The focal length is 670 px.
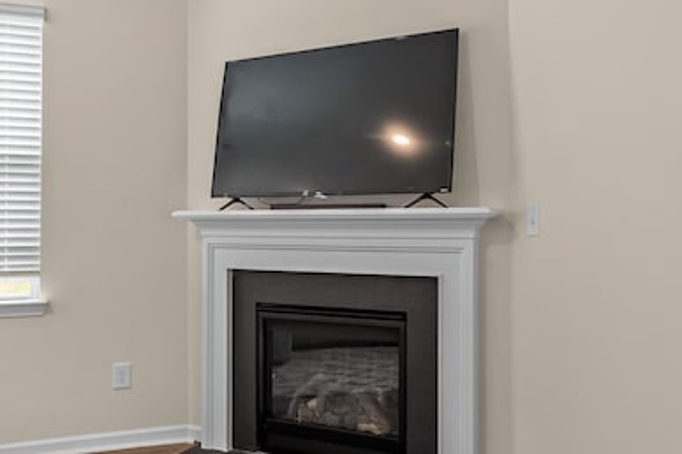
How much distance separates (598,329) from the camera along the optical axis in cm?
211

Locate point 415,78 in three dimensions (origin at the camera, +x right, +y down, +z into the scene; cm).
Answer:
(32, -63, 283)

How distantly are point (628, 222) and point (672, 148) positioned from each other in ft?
0.88

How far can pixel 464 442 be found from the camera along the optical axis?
105 inches

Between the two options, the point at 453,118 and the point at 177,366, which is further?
the point at 177,366

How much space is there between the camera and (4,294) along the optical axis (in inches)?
131

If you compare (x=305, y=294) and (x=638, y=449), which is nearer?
(x=638, y=449)

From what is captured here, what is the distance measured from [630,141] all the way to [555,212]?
0.43 meters

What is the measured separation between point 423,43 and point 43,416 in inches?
99.9

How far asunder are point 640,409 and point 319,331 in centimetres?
155

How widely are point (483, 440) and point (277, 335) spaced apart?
43.4 inches

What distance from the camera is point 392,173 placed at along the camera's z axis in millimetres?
2820

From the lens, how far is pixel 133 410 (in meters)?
3.45

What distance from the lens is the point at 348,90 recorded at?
9.79 feet

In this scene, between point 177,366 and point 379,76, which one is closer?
point 379,76

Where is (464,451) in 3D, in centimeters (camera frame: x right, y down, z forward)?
(50, 91, 267)

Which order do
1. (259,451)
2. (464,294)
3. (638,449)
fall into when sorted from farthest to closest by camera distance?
(259,451) > (464,294) > (638,449)

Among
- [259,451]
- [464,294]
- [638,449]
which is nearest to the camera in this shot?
[638,449]

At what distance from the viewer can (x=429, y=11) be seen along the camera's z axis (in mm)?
2877

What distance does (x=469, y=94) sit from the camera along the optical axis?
2.77m

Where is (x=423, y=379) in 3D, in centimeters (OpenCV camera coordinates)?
(35, 65, 280)

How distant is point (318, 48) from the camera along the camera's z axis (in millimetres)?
3139

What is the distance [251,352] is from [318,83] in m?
1.32
